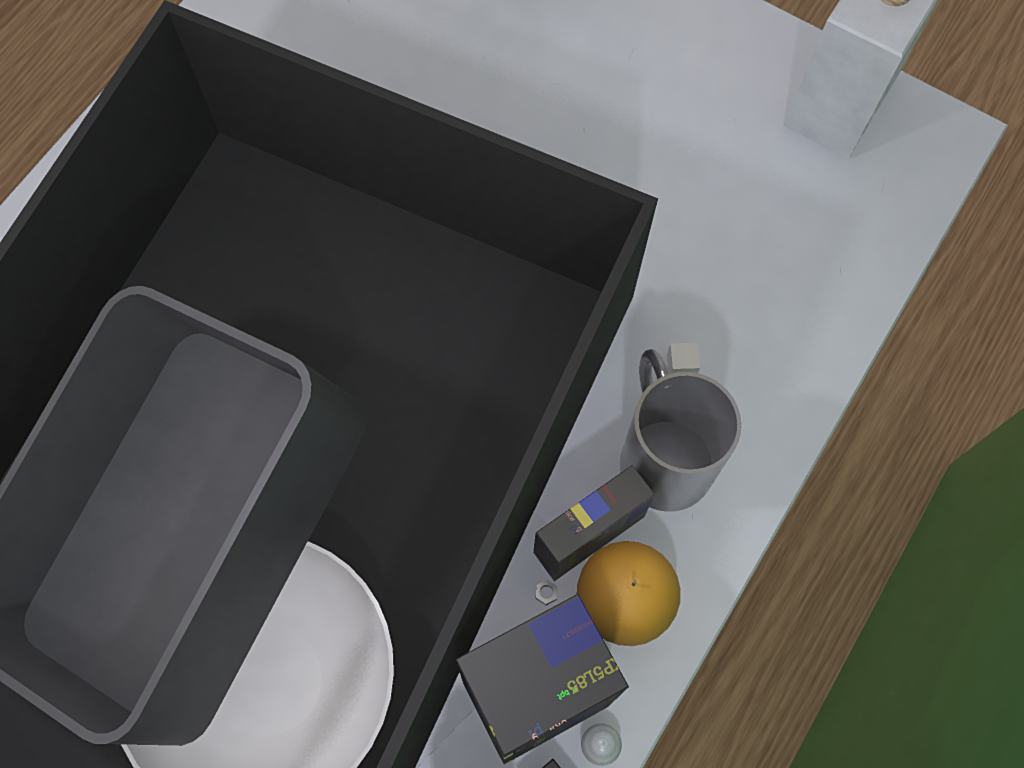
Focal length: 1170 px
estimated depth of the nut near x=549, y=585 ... 89.0 centimeters
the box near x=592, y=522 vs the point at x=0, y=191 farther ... the point at x=0, y=191
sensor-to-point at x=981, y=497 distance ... 138.4 centimeters
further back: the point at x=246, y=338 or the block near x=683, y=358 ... the block near x=683, y=358
